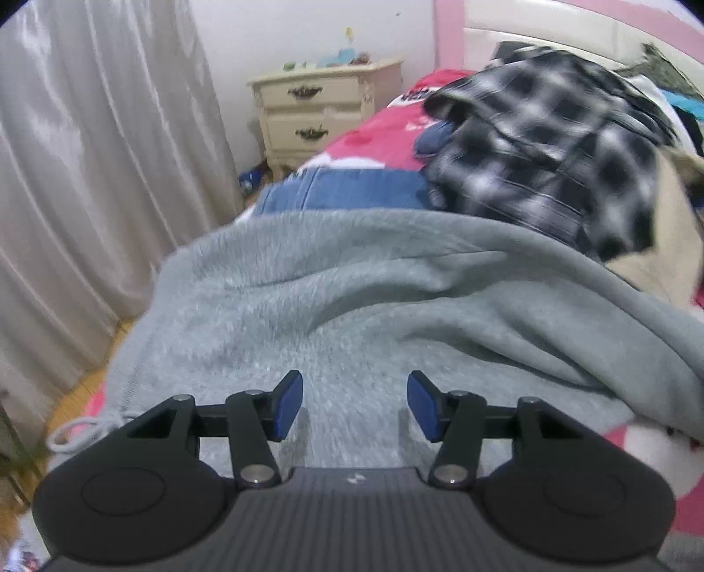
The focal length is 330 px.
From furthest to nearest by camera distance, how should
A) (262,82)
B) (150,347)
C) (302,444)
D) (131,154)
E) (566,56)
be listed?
(262,82) → (131,154) → (566,56) → (150,347) → (302,444)

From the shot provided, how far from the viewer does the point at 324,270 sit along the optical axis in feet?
0.74

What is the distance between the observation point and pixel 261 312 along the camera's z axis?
20.0 centimetres

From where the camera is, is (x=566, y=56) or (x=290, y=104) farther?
(x=290, y=104)

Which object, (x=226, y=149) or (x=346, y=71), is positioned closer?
(x=346, y=71)

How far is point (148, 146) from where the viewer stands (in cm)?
80.1

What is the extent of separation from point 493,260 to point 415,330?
8.1 cm

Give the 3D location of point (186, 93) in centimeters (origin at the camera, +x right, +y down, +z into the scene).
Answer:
(-55.9, -69.6, 84.4)

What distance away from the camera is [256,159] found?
1.36m

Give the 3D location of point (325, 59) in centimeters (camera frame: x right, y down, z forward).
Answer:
(-10.4, -92.8, 101.9)

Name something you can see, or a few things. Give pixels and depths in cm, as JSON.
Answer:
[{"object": "grey sweatshirt", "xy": [352, 303], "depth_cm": 20.7}, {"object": "black-and-white plaid shirt", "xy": [549, 141], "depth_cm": 22.7}, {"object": "cream nightstand", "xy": [325, 105], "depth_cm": 100.0}]

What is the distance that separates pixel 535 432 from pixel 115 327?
115.8cm

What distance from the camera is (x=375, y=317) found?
0.20 m

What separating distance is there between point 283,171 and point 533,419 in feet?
4.60

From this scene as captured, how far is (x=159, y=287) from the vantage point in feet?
0.75

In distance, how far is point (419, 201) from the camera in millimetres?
325

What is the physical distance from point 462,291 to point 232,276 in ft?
0.53

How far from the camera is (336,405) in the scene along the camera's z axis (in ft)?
0.56
